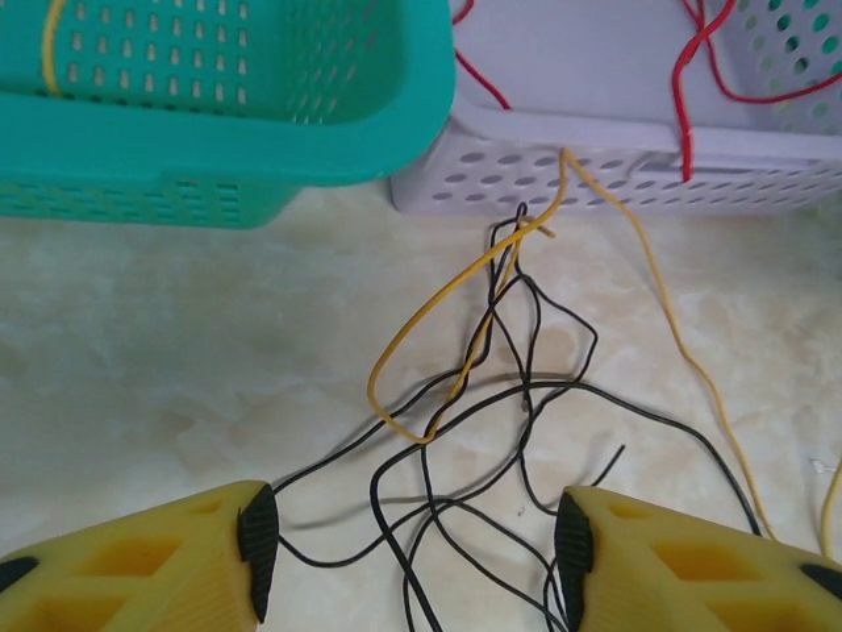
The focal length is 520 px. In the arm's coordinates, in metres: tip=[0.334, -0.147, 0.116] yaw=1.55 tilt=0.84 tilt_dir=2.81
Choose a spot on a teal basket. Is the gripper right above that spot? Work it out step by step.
Teal basket: pixel (150, 95)
Where the gripper would land: (324, 505)
Error right in the image ≈ -0.081 m
Error up in the image ≈ 0.154 m
Image right, in the arm's axes = (cos(yaw), sin(yaw)) = (cos(1.55), sin(1.55)) = (0.021, 1.000)
Image up, in the arm's axes = (-sin(yaw), cos(yaw)) = (-1.000, 0.021)
Move = error right · image right + error up · image up = -0.081 · (0.021, 1.000) + 0.154 · (-1.000, 0.021) = (-0.156, -0.078) m
Target = tip + move = (0.334, -0.147) + (-0.156, -0.078) = (0.178, -0.225) m
Length of the move = √((-0.156)² + (-0.078)²) = 0.174 m
Lined up (within 0.02 m)? 0.174 ≥ 0.02, so no
